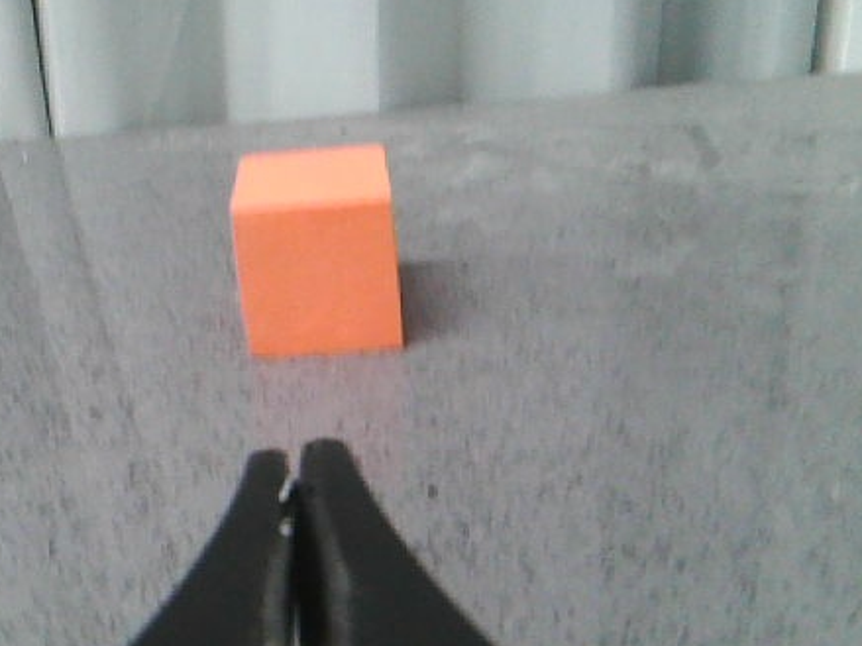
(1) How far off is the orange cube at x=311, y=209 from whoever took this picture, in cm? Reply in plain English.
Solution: The z-distance from the camera to the orange cube at x=311, y=209 is 34.6 centimeters.
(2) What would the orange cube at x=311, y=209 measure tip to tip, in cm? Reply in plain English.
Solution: Measured along its longest side, the orange cube at x=311, y=209 is about 8.4 centimeters.
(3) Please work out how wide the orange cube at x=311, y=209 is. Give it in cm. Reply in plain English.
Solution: The real-world width of the orange cube at x=311, y=209 is close to 5.8 centimeters.
